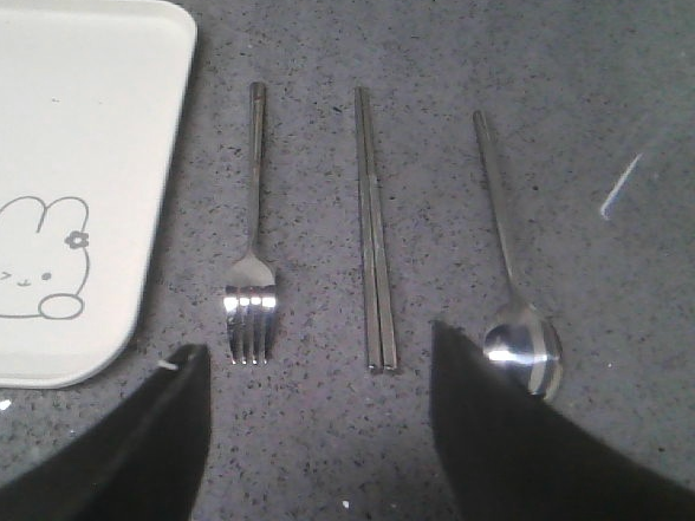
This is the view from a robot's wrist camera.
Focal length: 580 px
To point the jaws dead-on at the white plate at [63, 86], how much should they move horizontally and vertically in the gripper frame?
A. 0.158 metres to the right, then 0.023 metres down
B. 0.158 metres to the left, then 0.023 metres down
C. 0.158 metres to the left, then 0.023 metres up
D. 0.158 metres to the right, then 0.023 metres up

C. 0.158 metres to the left, then 0.023 metres up

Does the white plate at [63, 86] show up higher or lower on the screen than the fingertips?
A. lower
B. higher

B. higher

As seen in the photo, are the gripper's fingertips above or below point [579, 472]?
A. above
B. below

A. above

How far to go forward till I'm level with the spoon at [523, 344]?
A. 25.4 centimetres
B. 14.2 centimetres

B. 14.2 centimetres

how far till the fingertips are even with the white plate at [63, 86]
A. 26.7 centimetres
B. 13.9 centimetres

A. 26.7 centimetres

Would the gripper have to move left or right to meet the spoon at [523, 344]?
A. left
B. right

B. right

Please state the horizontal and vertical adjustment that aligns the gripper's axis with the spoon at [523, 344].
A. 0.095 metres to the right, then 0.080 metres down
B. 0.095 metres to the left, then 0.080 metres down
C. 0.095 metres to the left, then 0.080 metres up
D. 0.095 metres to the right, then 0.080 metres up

A. 0.095 metres to the right, then 0.080 metres down

